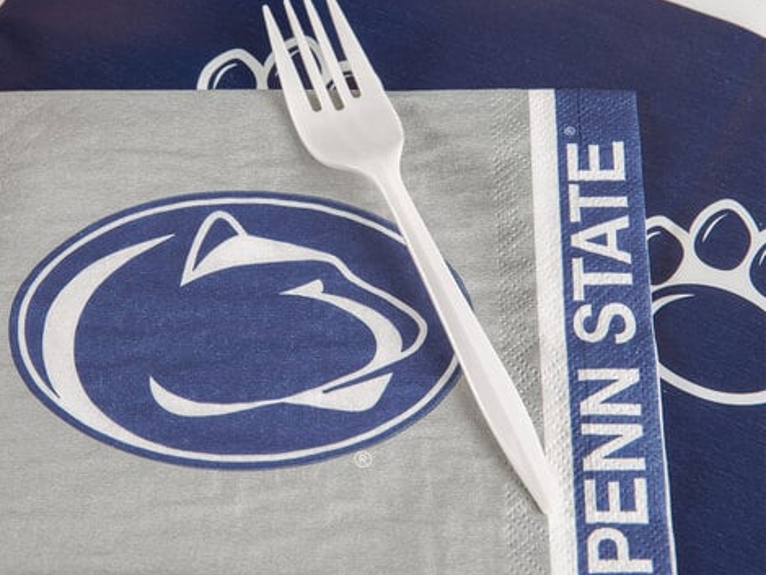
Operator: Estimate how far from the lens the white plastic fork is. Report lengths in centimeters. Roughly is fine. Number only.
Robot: 48
